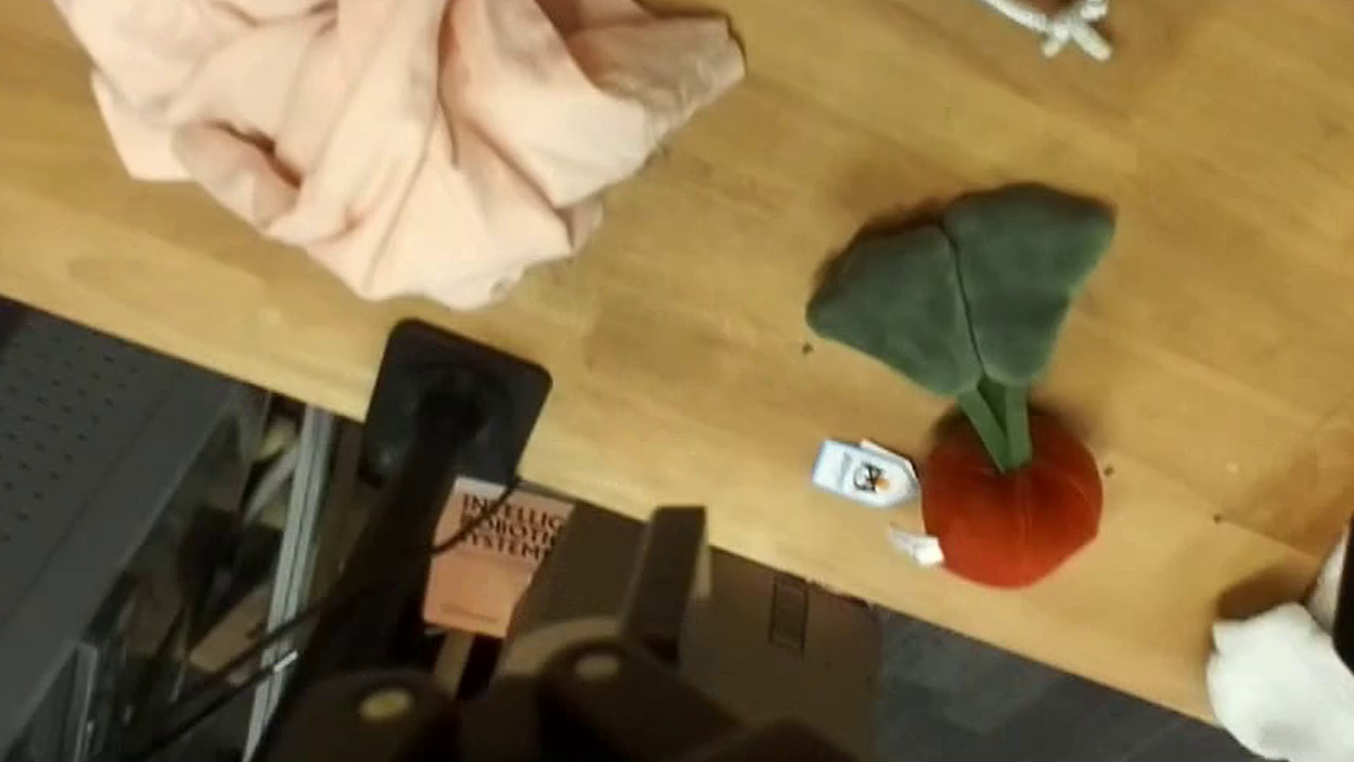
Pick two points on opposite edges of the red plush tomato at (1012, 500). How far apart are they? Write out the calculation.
True size ≈ 7.9 cm
Endpoints: (922, 505), (1102, 497)
Size in pixels = √((1102 - 922)² + (505 - 497)²) = 180 px
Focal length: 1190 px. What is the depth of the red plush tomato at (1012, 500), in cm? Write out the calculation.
Depth = focal length · true size / size in pixels = 1190 · 7.9 / 180 = 52.2 cm
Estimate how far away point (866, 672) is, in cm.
115.6
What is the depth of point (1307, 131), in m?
0.443
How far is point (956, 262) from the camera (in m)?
0.472
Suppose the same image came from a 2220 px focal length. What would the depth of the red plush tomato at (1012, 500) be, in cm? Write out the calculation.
Depth = focal length · true size / size in pixels = 2220 · 7.9 / 180 = 97.4 cm
